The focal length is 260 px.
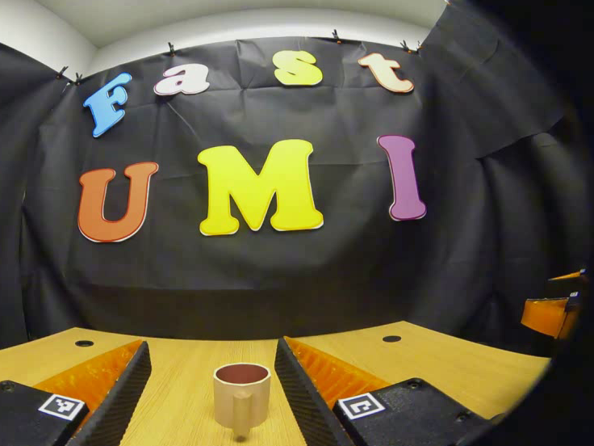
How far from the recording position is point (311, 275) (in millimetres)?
938

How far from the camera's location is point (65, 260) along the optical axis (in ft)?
2.425

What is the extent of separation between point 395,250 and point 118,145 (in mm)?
1312

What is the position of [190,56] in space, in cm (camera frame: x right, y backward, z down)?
(-50.2, -109.4, -109.5)

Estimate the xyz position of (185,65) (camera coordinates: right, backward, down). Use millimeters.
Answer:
(-517, -1074, -992)

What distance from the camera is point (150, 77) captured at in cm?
101.8

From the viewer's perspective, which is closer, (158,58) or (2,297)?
(2,297)

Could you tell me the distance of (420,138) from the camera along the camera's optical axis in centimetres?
111.3

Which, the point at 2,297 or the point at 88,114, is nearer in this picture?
the point at 2,297

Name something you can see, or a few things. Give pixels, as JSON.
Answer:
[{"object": "tan cup", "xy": [242, 398]}, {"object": "wooden desktop", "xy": [181, 426]}]

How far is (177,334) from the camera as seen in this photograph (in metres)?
0.810

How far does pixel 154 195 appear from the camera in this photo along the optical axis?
0.891 meters

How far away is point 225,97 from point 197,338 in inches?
46.54

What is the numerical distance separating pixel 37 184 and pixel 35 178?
4.7cm

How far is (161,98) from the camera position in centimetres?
99.4

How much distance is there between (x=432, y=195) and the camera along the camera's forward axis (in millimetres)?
1074

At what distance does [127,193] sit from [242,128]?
571mm
